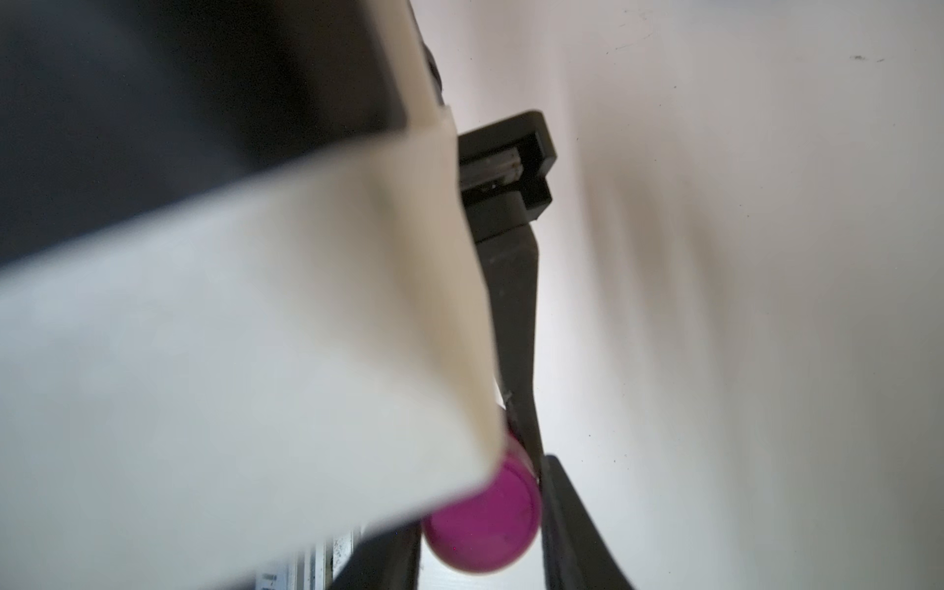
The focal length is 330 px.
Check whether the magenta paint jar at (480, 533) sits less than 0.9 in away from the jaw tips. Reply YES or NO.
YES.
